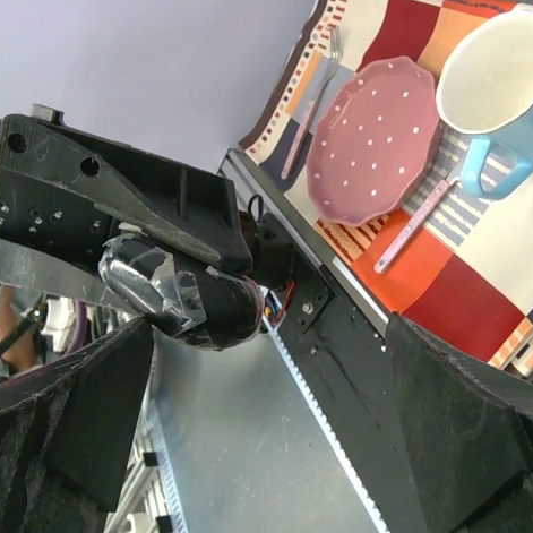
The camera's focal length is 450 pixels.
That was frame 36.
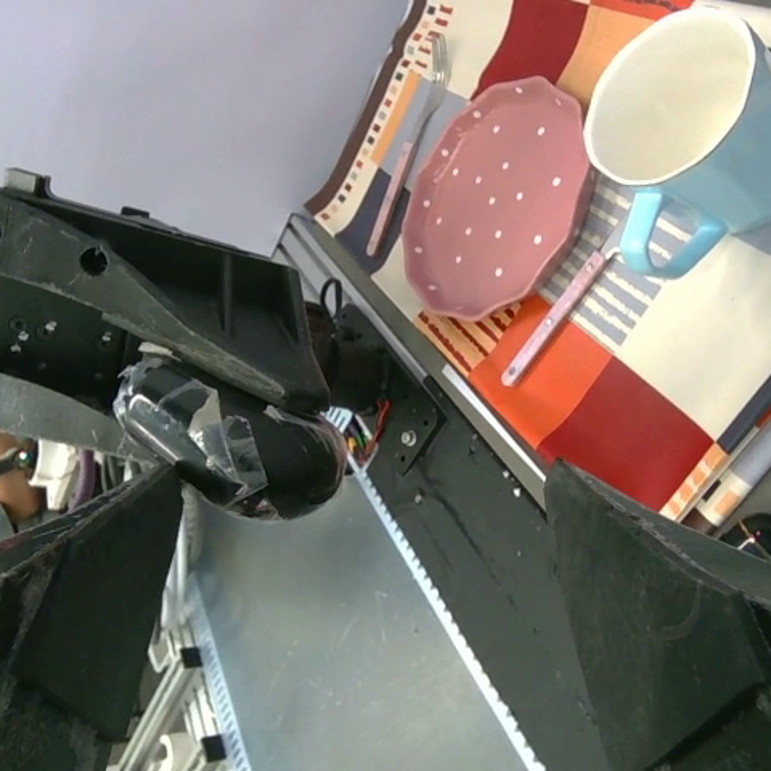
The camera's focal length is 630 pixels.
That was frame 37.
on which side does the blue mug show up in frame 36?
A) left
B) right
B
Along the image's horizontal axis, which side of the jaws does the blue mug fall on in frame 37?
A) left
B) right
B
